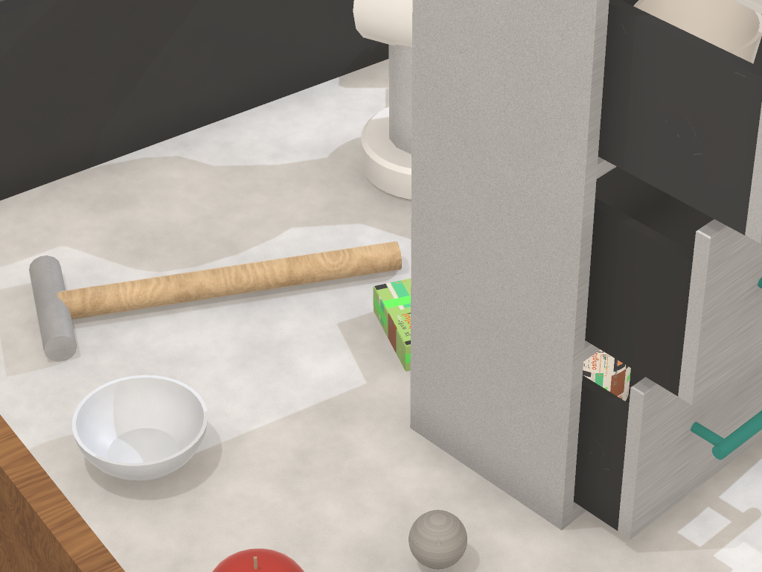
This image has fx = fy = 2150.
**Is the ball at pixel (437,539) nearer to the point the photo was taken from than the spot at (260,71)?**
Yes

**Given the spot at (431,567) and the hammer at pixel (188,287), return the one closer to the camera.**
spot at (431,567)

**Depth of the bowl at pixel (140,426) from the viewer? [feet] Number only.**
5.5

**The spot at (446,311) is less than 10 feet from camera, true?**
Yes

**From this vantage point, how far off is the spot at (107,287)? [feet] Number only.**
5.9

